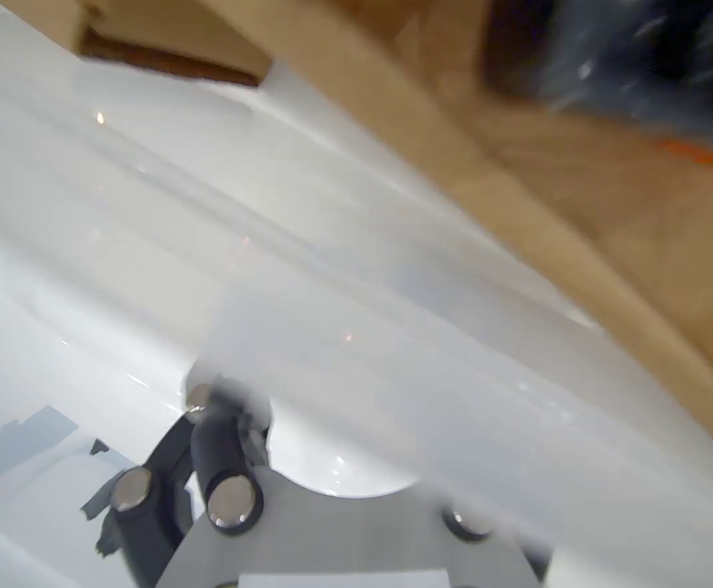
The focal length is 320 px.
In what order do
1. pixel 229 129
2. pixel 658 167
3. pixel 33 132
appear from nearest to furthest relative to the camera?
pixel 658 167, pixel 229 129, pixel 33 132

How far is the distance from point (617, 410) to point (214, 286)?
0.598ft

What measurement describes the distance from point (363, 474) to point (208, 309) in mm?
130

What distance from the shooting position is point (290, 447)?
0.195 metres

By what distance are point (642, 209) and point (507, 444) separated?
11.6 cm

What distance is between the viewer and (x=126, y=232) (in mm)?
143

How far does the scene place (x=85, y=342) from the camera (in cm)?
19.4

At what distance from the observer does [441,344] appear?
131 millimetres

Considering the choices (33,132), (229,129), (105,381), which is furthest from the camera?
(105,381)

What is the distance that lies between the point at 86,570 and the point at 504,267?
463mm

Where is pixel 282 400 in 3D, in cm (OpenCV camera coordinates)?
(-4.2, 5.9, 17.6)

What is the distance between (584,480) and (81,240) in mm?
274

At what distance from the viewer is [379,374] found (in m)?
0.147

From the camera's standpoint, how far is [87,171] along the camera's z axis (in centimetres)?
13.2

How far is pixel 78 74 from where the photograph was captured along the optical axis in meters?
0.112

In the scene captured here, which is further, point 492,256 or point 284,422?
point 284,422

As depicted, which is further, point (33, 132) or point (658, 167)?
point (33, 132)

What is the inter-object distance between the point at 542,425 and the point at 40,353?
0.317m

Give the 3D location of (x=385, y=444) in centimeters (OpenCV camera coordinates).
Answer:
(1.5, 8.1, 17.1)

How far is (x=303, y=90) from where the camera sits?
0.315 feet

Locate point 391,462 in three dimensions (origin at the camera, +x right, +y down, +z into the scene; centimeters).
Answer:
(1.8, 9.4, 17.8)

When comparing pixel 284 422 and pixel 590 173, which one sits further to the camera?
pixel 284 422

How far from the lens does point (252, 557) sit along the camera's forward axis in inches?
2.01
